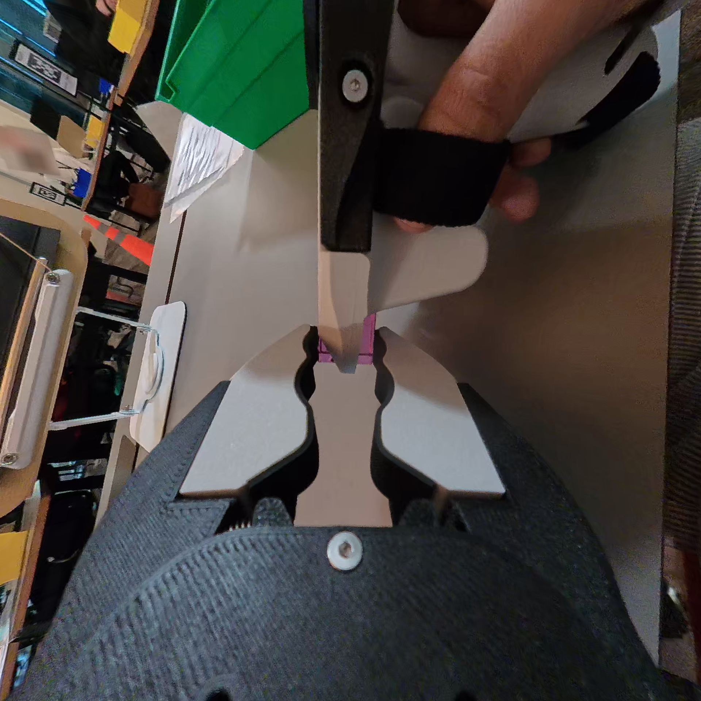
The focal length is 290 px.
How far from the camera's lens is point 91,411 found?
70.91 inches

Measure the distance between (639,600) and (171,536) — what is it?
14.6 cm

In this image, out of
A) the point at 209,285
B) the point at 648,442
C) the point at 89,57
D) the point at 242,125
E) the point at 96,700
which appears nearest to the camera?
the point at 96,700

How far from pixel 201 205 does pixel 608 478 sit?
1.832 feet

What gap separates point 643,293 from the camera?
111 millimetres

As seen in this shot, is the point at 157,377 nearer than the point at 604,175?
No

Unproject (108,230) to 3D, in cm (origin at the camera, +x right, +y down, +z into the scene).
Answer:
(-205.3, -101.5, 249.7)

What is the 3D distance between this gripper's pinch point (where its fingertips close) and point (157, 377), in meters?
0.420

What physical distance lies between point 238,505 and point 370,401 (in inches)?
5.12

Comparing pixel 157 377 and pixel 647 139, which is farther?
pixel 157 377

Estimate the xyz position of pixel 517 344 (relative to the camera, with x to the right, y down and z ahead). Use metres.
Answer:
(0.078, -0.003, 0.136)

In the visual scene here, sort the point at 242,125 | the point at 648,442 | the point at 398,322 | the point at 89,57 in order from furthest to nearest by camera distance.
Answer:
the point at 89,57 > the point at 242,125 > the point at 398,322 > the point at 648,442

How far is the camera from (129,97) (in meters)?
2.000

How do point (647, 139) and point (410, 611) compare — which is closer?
point (410, 611)

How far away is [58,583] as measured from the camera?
1339 mm

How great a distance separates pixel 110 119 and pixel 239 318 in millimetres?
4642

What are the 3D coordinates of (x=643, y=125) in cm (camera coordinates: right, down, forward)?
(11.8, -9.1, 11.9)

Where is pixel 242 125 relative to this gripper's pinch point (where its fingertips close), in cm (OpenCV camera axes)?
(-11.7, -23.8, 17.8)

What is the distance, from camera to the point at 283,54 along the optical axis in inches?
9.41

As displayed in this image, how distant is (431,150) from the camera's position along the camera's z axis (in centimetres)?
7.6

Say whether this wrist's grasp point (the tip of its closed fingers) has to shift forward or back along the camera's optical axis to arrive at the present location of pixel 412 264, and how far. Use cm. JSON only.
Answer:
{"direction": "back", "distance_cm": 4.4}

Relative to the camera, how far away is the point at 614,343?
11.4 centimetres

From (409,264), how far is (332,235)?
3.1 cm

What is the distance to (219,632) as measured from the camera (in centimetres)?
4.1

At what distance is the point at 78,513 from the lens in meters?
1.443

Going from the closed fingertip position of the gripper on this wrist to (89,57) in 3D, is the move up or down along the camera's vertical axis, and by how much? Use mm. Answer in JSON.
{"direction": "up", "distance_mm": 2004}

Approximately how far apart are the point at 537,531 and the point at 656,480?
0.083 metres
